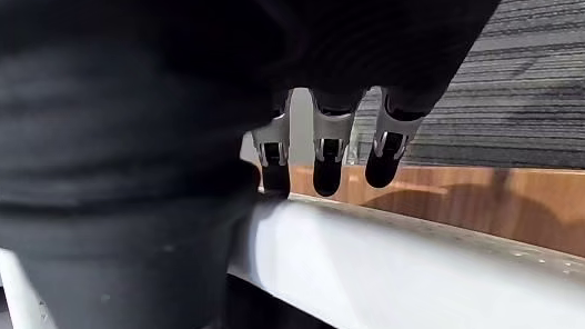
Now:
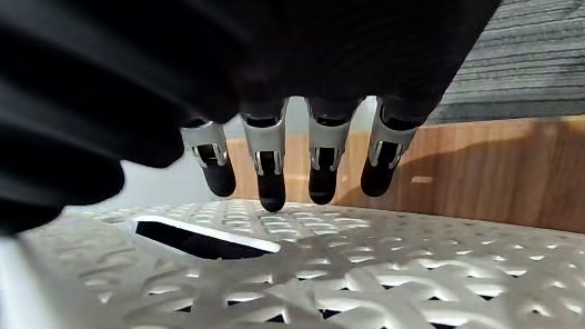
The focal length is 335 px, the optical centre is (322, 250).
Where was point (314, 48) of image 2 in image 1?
on the gripper
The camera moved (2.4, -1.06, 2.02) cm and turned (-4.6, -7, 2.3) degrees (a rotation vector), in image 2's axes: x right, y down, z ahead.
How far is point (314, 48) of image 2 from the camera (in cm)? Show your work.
Match in image 1: it moves with the camera, so can't triangulate
Depth by eye ≈ 5.8 cm
